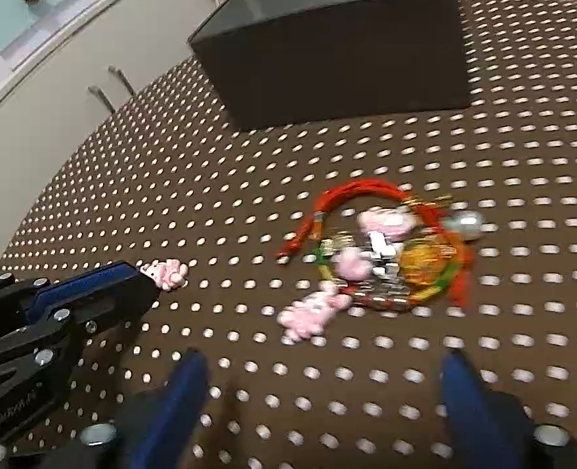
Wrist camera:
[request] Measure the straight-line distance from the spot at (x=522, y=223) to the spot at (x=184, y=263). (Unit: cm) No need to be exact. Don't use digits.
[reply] Fifteen centimetres.
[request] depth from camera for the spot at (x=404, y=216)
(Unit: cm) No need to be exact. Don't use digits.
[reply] Fifteen centimetres.
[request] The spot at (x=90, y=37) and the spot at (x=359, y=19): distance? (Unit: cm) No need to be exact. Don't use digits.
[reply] Seventy-seven centimetres.
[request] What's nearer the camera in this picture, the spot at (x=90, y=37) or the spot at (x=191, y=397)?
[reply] The spot at (x=191, y=397).
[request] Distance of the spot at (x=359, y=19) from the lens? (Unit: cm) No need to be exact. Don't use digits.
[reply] Sixteen centimetres.
